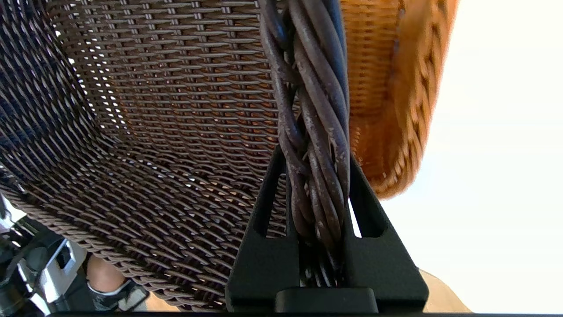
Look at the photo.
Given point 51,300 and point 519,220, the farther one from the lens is point 51,300.
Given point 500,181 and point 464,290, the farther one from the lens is point 464,290.
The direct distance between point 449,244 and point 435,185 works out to 72 millimeters.
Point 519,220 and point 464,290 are 103 millimeters apart.
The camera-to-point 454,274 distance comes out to 319 millimeters.
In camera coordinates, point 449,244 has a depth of 311 millimeters.
